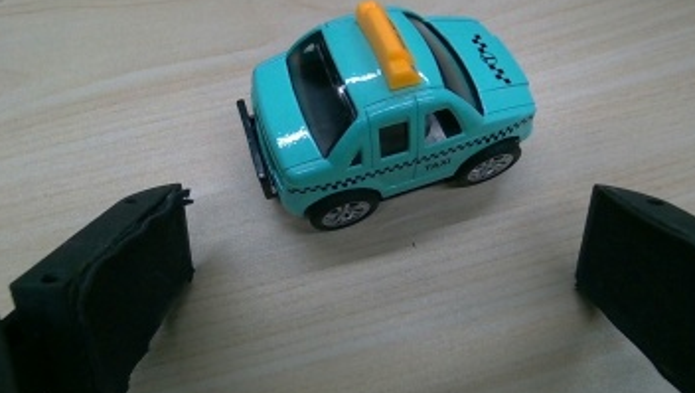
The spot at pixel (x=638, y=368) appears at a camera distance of 9 cm.
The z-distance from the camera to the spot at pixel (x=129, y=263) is 7 cm.
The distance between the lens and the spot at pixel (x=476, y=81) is 9 cm.
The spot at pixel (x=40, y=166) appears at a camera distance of 11 cm.
